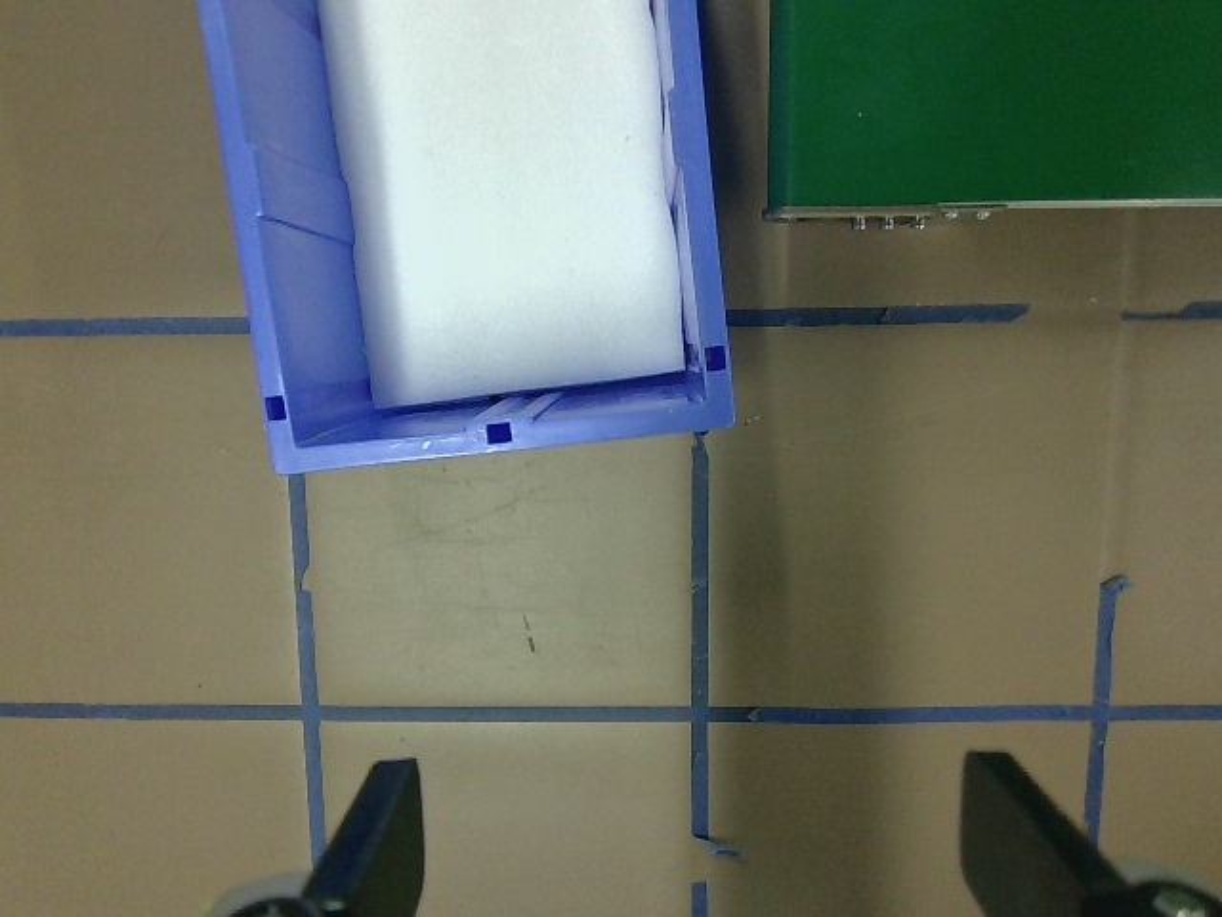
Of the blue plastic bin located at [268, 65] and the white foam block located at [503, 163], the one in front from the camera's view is the blue plastic bin.
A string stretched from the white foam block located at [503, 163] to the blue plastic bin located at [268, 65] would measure 5 in.
